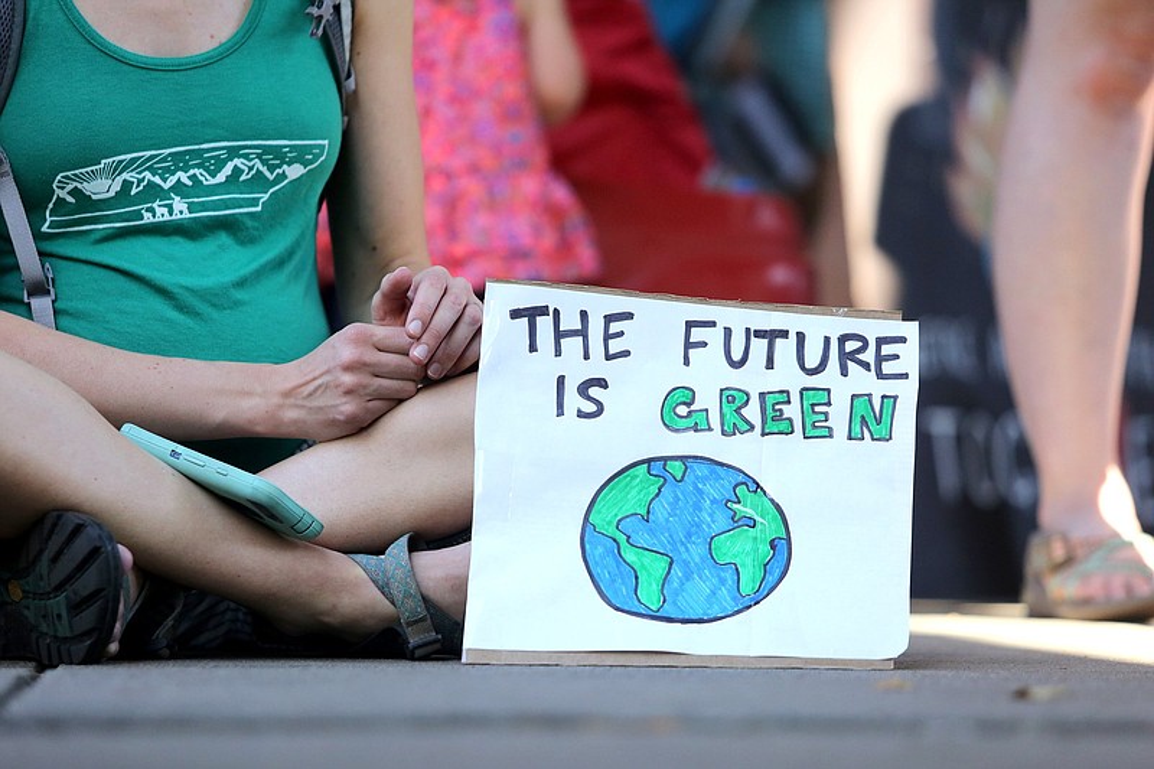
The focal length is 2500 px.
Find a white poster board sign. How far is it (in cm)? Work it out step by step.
Location: (690, 481)
Edges: (478, 468), (910, 489)
Span in pixels = sqrt((910 - 478)^2 + (489 - 468)^2) = 433 px
Real span: about 32.4 cm
Depth = focal length * real span / span in pixels = 2500 * 32.4 / 433 = 187.1 cm
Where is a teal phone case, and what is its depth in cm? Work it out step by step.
Location: (231, 485)
Edges: (123, 426), (319, 533)
Span in pixels = sqrt((319 - 123)^2 + (533 - 426)^2) = 223 px
Real span: about 16.2 cm
Depth = focal length * real span / span in pixels = 2500 * 16.2 / 223 = 181.6 cm
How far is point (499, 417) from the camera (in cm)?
186.0
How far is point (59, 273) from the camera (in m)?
1.991
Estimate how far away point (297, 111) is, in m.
2.059
